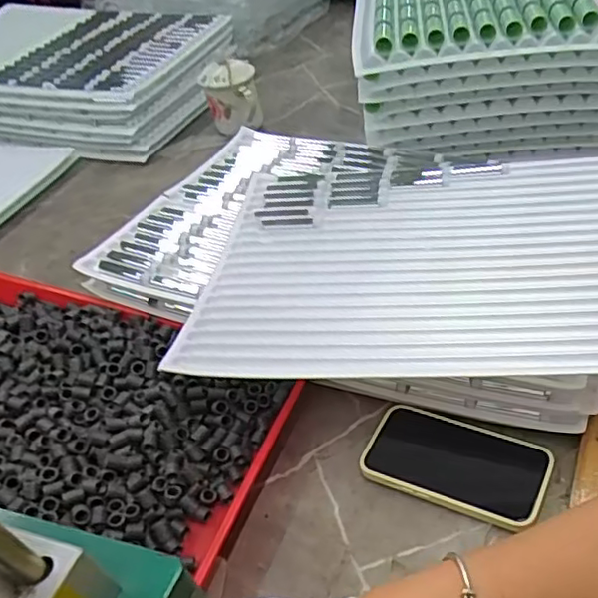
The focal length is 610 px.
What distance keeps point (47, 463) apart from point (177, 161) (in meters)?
0.589

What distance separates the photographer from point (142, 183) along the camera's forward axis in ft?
3.105

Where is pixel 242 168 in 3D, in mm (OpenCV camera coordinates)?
(-59, -153, 770)

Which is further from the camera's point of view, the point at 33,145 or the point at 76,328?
the point at 33,145

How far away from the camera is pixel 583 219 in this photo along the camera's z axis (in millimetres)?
563

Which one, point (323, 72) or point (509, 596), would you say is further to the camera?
point (323, 72)

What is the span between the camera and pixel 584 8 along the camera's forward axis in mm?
666

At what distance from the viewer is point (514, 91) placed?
69.7cm

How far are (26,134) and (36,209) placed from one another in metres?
0.204

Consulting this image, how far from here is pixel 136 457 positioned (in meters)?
0.520

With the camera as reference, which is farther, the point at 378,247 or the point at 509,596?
the point at 378,247

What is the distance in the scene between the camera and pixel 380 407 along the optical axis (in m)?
0.549

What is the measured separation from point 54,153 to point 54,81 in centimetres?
11.0

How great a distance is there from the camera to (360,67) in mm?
702

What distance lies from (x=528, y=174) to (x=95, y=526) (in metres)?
0.525

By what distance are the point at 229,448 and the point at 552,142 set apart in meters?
0.540

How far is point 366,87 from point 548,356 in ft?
1.379

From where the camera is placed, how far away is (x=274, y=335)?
0.508 metres

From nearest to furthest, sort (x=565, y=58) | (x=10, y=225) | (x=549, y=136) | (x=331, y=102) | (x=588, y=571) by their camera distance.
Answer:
1. (x=588, y=571)
2. (x=565, y=58)
3. (x=549, y=136)
4. (x=10, y=225)
5. (x=331, y=102)

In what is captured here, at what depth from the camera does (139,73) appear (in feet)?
3.358

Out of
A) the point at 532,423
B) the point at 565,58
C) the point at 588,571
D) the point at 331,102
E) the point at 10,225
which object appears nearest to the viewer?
the point at 588,571

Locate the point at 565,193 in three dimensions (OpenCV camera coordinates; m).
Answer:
(0.277, -0.109, 0.598)

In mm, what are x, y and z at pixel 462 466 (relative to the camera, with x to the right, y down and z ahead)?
(158, 161, 555)
